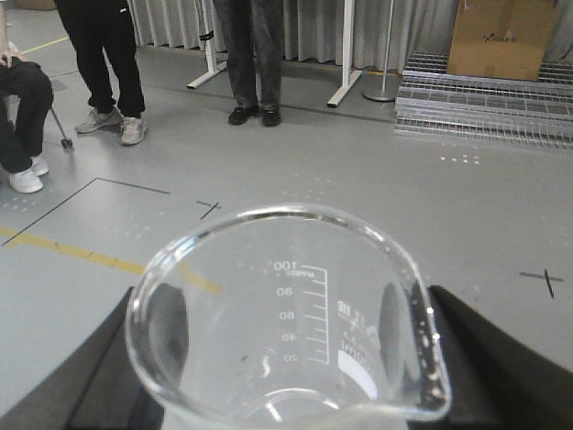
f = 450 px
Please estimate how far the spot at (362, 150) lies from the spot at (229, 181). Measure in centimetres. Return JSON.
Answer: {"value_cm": 73.5}
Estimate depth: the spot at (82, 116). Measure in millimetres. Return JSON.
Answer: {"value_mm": 2834}
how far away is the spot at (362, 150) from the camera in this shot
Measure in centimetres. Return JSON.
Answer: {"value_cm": 239.0}
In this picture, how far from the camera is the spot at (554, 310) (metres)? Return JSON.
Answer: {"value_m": 1.484}
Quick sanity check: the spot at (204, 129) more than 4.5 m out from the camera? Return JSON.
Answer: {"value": false}
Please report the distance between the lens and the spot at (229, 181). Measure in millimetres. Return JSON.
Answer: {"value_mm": 2166}
